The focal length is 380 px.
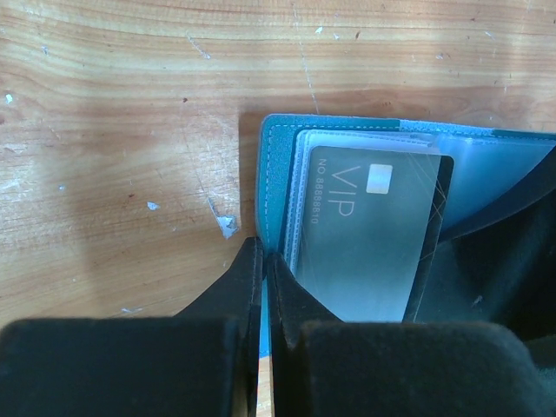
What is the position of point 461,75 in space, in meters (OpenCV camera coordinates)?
(0.087, -0.063, 0.178)

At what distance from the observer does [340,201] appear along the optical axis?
0.143 metres

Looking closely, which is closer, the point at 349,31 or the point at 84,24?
the point at 84,24

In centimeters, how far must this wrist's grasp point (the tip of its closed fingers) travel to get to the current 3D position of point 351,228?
3.5

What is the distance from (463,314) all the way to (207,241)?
115 millimetres

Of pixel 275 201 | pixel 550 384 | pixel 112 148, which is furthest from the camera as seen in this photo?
pixel 275 201

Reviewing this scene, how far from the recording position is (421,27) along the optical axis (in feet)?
0.531

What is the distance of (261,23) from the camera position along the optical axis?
0.430ft

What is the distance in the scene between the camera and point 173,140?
0.417 feet

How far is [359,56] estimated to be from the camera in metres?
0.151

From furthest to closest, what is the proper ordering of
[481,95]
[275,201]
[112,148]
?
[481,95]
[275,201]
[112,148]

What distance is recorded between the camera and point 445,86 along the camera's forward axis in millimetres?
176

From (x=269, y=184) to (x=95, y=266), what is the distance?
6.7 centimetres

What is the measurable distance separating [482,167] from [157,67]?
138 mm

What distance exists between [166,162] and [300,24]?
70mm

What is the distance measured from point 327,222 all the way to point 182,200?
0.180ft

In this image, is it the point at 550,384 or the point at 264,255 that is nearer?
the point at 550,384

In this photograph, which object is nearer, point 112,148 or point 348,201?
point 112,148

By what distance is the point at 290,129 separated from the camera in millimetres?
135

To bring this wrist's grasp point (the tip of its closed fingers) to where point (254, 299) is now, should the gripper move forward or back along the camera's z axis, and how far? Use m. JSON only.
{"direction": "back", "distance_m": 0.054}

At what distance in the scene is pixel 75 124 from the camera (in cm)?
11.3

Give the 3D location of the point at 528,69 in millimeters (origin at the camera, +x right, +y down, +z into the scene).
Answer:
(132, -73, 199)

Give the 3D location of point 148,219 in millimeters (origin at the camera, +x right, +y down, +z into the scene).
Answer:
(-45, 4, 130)

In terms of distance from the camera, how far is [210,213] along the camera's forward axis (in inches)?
5.50

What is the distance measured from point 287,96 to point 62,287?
10.3cm

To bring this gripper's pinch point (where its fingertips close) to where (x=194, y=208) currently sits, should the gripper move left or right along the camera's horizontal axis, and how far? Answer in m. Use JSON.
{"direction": "left", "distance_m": 0.027}

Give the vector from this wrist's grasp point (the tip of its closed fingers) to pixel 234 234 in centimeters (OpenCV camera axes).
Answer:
(-1.3, -1.0, -0.3)
